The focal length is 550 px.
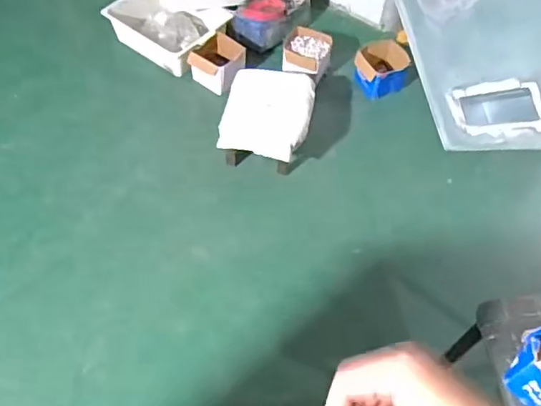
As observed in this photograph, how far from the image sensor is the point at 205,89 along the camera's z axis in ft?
5.882

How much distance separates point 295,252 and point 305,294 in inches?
4.62

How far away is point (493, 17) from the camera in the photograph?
0.772 m

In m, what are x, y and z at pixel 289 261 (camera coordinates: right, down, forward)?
(0.052, 0.161, 1.515)

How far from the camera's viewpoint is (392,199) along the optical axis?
64.15 inches

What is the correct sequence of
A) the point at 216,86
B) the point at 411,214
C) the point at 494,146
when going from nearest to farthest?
the point at 494,146 → the point at 411,214 → the point at 216,86

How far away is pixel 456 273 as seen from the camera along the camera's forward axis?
5.123 feet

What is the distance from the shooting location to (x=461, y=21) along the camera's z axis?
2.731ft

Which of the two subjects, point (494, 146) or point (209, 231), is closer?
point (494, 146)

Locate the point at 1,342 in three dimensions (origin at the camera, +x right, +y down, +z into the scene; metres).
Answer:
(-0.681, 0.355, 1.404)

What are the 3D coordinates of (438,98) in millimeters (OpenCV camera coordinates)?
(288, -180, 950)

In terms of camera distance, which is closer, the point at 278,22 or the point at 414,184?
the point at 414,184

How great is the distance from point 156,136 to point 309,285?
668 millimetres

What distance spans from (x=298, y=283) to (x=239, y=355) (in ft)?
0.849

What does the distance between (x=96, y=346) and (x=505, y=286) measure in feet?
3.650

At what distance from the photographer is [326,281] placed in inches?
60.28

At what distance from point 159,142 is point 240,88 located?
32.0cm

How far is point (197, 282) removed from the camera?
150.2 cm

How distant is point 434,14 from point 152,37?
1.248 meters

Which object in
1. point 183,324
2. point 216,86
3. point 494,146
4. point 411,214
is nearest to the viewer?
point 494,146

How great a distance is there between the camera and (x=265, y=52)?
194.5 cm

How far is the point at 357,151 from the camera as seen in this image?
1.697 meters

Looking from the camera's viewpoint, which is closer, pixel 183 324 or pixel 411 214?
pixel 183 324
